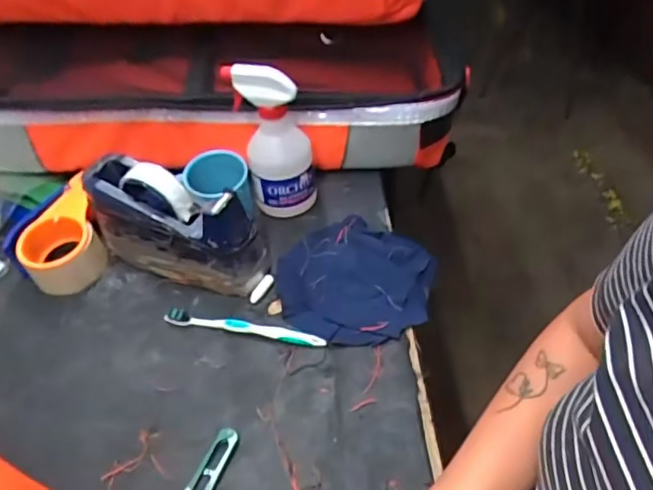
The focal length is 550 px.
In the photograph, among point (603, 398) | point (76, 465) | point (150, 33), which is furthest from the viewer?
point (150, 33)

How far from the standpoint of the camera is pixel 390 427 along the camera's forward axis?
0.51m

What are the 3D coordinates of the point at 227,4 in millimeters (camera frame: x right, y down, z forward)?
(-132, -321, 741)

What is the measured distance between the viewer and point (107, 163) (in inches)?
25.40

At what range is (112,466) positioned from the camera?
504 millimetres

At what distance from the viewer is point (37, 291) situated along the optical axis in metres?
0.66

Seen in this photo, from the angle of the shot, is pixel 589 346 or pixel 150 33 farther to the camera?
pixel 150 33

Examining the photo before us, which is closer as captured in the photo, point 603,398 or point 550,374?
point 603,398

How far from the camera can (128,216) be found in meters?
0.61

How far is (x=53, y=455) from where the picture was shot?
1.704 ft

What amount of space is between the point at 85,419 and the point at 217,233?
21.7cm

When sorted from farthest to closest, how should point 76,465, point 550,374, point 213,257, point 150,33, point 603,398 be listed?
point 150,33, point 213,257, point 76,465, point 550,374, point 603,398

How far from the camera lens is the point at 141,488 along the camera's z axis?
1.593ft

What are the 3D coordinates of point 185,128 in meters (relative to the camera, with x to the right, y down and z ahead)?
(-0.191, -0.159, 0.758)

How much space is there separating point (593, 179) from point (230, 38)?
1558 mm

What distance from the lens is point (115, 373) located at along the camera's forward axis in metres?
0.57

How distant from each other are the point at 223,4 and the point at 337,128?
0.743ft

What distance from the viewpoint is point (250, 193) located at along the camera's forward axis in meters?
0.68

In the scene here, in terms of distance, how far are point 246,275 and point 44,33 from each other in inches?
19.74

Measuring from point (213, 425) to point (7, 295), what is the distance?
31.2 cm

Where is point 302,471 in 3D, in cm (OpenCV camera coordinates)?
(-2.1, 19.8, 48.4)
